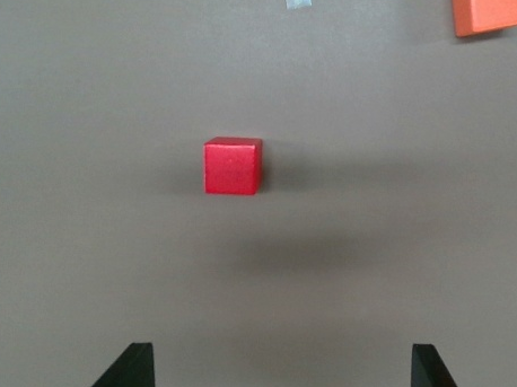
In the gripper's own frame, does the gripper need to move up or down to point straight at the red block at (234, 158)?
up

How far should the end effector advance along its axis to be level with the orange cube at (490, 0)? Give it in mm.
about 232 mm

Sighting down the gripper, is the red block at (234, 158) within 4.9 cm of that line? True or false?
false

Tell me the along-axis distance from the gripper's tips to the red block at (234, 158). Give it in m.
about 0.246 m

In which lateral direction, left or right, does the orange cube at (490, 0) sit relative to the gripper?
right

